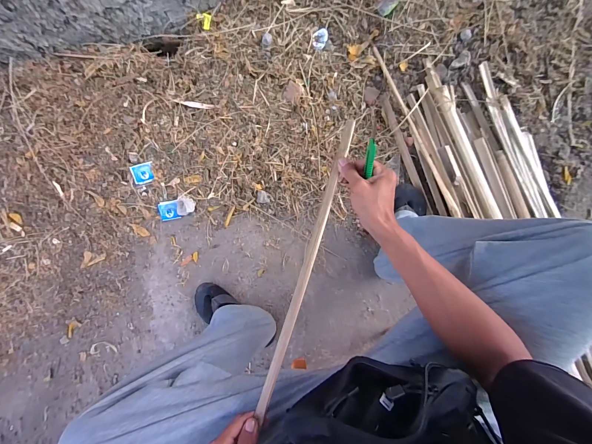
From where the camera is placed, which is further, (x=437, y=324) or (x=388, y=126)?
(x=388, y=126)

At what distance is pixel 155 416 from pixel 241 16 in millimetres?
1009

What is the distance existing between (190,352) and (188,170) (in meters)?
0.537

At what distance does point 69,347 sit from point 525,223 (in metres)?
1.235

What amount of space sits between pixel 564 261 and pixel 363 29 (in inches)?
30.66

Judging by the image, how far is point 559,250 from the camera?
1.224 ft

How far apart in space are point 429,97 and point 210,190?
0.692 meters

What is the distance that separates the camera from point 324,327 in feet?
2.617

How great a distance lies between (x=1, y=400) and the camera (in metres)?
0.900

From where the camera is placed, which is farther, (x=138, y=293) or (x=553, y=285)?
(x=138, y=293)

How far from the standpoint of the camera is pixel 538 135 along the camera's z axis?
0.785 m

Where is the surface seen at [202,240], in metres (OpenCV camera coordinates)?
(-0.290, 0.057, 0.877)

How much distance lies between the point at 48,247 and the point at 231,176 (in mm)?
618

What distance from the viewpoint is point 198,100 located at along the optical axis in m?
0.861

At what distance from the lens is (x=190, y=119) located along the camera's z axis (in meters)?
0.858

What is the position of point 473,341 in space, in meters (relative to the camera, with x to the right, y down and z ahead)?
(0.229, 0.155, 0.367)

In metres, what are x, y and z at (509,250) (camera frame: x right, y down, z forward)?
(0.320, 0.042, 0.425)

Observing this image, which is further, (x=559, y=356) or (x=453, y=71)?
(x=453, y=71)

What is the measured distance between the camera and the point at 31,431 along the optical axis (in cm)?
88.3

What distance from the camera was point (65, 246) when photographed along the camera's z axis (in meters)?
0.885

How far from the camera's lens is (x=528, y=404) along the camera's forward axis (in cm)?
27.5
